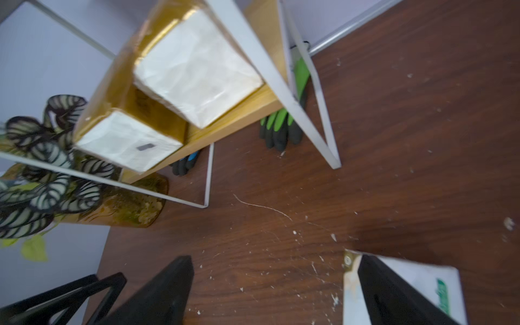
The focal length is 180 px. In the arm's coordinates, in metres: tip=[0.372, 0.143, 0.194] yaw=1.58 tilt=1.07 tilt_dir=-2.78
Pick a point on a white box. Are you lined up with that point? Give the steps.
White box: at (444, 283)
Spot straight below the gripper: (346, 270)
Offset right in the image ≈ 0.084 m
Offset up in the image ≈ -0.010 m
Image right, in the arm's axes = (cos(yaw), sin(yaw)) = (cos(1.58), sin(1.58)) = (-0.009, 1.000)
Image up, in the arm's axes = (-sin(yaw), cos(yaw)) = (-1.000, -0.009)
Move = offset right · image right + offset up · image up = 0.084 · (-0.009, 1.000) + (-0.010) · (-1.000, -0.009) = (0.009, 0.084) m
Goal = tip + move = (0.372, 0.143) + (0.009, 0.084) = (0.381, 0.227) m
Distance to move = √(0.009² + 0.084²) = 0.084 m
Lined up (within 0.02 m)? 0.084 ≥ 0.02, so no
